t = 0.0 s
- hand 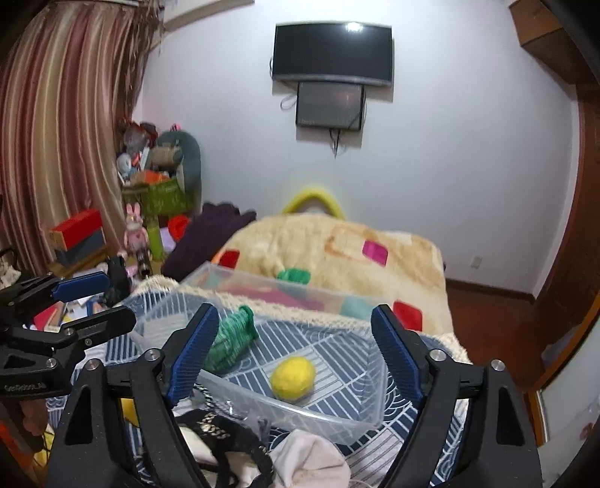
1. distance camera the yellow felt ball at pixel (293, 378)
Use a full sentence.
In camera coordinates, the yellow felt ball at pixel (293, 378) has a depth of 0.195 metres.
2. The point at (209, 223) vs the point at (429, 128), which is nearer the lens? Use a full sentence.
Comparing the point at (209, 223) with the point at (429, 128), the nearer to the camera is the point at (209, 223).
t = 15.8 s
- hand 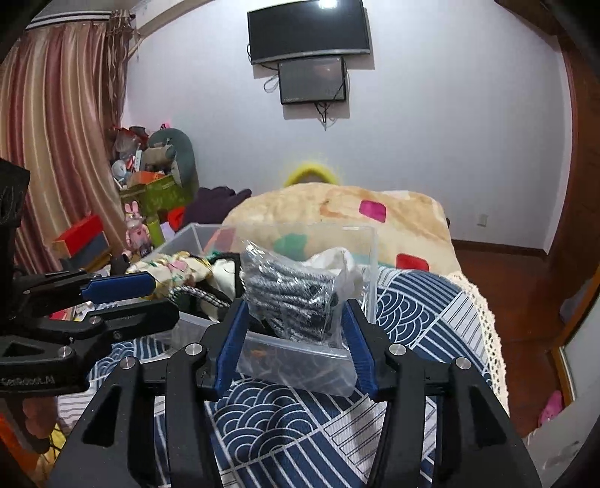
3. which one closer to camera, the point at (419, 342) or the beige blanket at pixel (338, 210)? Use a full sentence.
Measured from the camera, the closer of the point at (419, 342) and the beige blanket at pixel (338, 210) is the point at (419, 342).
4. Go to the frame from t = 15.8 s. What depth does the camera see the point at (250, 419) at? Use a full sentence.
The point at (250, 419) lies at roughly 0.146 metres from the camera.
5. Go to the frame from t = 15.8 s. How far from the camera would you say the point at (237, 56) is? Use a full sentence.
Measured from the camera, the point at (237, 56) is 1.121 metres away.
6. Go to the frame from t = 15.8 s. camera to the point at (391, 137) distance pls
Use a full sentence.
The z-distance from the camera to the point at (391, 137) is 1.197 metres.
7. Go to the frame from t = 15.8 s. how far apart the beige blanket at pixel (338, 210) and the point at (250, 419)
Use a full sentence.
Going straight from the beige blanket at pixel (338, 210) to the point at (250, 419) covers 0.599 metres.
